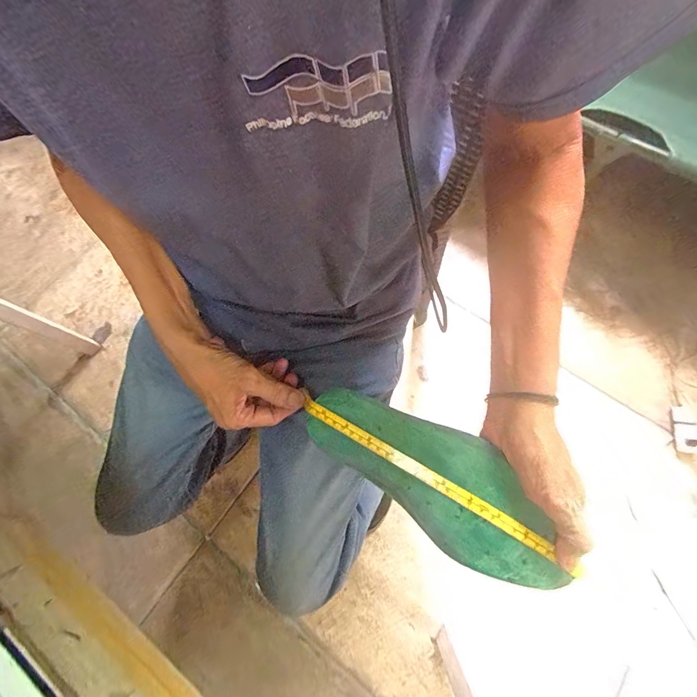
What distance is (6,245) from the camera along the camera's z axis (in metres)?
1.226

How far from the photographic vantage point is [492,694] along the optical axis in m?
0.738

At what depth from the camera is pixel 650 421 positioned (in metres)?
0.899

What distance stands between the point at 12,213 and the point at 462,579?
6.222 feet

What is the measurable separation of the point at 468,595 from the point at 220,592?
0.577m

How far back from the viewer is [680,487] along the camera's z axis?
0.846 metres

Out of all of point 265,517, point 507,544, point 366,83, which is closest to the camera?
point 366,83

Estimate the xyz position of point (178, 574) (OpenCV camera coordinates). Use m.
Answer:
(-0.404, 0.538, 0.840)

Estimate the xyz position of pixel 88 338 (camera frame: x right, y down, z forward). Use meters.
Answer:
(-0.760, -0.031, 1.032)

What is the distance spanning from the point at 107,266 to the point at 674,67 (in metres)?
1.662

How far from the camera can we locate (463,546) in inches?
11.82

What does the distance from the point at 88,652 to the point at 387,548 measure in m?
0.722

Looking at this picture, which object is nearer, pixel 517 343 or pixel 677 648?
pixel 517 343

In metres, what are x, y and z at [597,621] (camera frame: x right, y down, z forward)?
(0.555, 0.607, 0.786)

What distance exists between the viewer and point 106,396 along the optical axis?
3.499 feet

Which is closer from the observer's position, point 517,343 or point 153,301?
point 517,343

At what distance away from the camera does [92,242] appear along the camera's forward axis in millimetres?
1229

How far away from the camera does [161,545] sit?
86.4cm

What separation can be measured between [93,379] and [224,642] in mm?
801

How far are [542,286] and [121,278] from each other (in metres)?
1.271

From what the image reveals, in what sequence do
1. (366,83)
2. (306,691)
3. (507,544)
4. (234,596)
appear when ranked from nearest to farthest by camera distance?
(366,83) → (507,544) → (306,691) → (234,596)

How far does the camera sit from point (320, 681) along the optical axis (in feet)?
2.440

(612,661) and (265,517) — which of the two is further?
(612,661)
